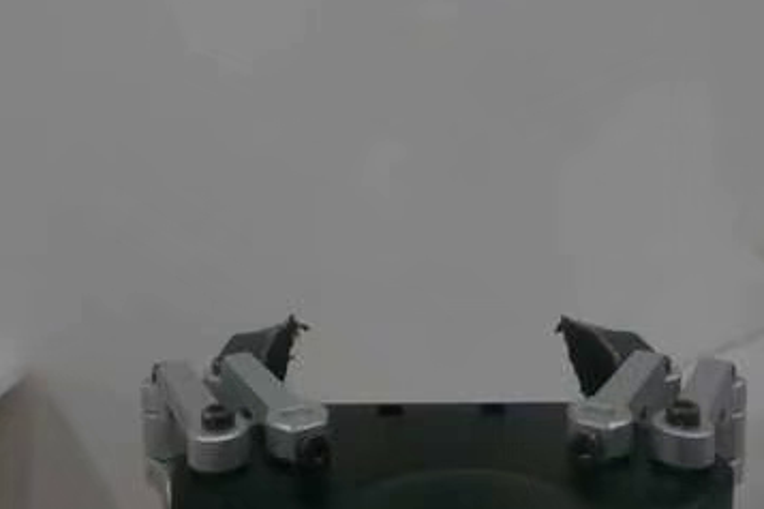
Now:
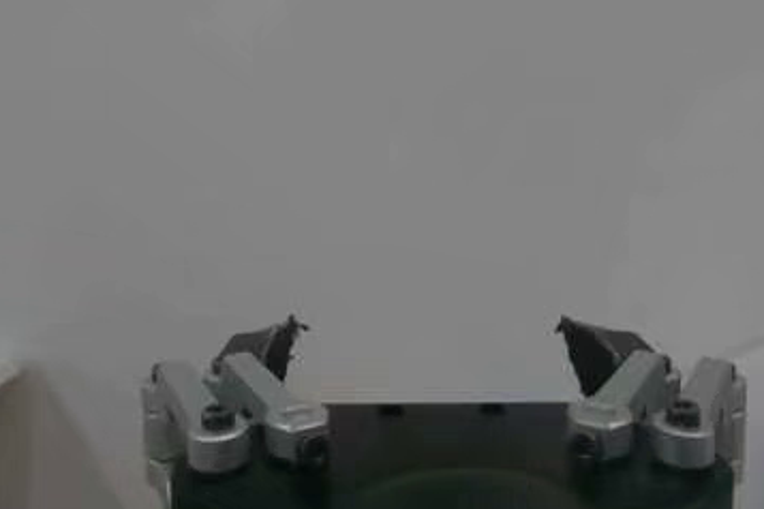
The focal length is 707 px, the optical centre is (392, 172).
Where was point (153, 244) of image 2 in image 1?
[148, 255]
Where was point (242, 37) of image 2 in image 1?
[233, 53]
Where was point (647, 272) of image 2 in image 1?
[627, 276]
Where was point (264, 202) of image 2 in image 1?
[256, 212]
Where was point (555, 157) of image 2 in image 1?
[537, 165]
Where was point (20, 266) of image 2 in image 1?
[19, 277]
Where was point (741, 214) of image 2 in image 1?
[717, 219]
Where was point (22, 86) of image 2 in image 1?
[20, 103]
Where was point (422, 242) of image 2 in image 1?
[410, 249]
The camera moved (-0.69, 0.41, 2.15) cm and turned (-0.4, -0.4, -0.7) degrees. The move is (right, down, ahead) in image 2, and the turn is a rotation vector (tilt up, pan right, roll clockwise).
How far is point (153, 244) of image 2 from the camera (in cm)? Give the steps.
In image 1: (148, 255)
Lens distortion: small
Corrected for the turn = (148, 255) rotated by (0.4, 0.4, 0.7) degrees = (153, 247)
Disparity in y = 247 - 244 = 3 px, too small to triangulate
Depth by eye ≈ 65.2 cm
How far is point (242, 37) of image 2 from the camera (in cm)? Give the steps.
In image 1: (233, 53)
Lens distortion: small
Corrected for the turn = (233, 53) rotated by (0.4, 0.4, 0.7) degrees = (239, 46)
Disparity in y = 46 - 37 = 9 px, too small to triangulate
Depth by eye ≈ 61.2 cm
